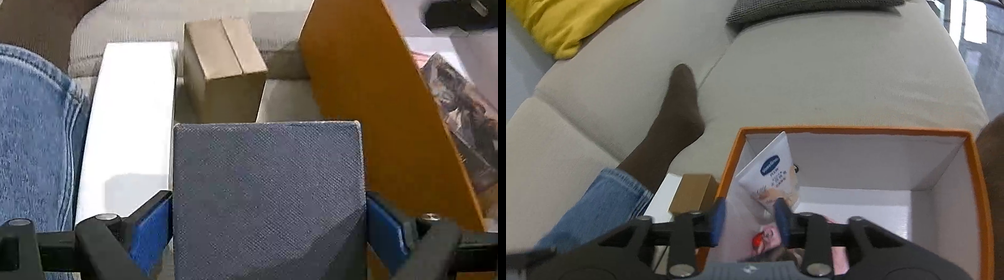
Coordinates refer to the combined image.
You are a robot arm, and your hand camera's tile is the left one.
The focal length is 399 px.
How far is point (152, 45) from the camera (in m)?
0.289
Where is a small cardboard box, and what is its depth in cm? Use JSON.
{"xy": [224, 67], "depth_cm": 25.3}
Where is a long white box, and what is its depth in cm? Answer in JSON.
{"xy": [130, 120], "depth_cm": 25.2}
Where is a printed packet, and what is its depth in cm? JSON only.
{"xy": [467, 115], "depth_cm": 23.2}
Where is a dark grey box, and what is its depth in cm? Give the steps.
Position in the image: (267, 207)
Edge pixels: (172, 218), (365, 215)
Size in pixels = √((365 - 172)² + (218 - 215)²) = 193 px
Actual size ≈ 6.0 cm
Depth = focal length × actual size / size in pixels = 399 × 6.0 / 193 = 12.4 cm
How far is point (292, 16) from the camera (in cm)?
36.8
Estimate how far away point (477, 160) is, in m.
0.218
